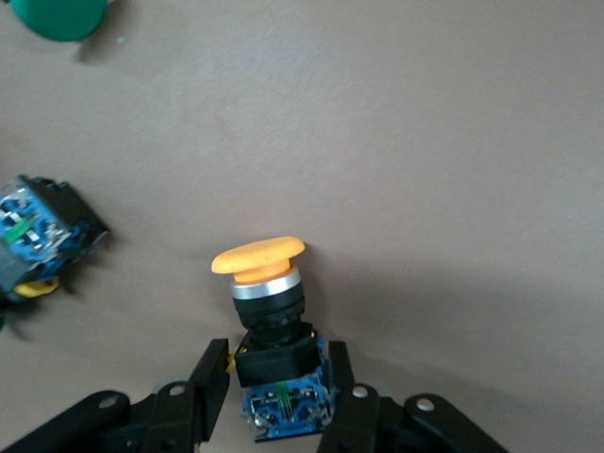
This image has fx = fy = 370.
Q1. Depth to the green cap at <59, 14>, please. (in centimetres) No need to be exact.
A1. approximately 15 cm

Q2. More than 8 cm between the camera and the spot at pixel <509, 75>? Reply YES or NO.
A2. YES

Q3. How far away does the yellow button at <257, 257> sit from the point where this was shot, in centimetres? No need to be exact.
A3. approximately 14 cm

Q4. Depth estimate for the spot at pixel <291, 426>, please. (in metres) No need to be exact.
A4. approximately 0.14 m

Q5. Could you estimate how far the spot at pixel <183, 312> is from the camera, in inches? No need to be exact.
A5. approximately 7 in

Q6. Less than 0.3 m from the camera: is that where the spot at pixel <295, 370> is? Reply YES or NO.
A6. YES

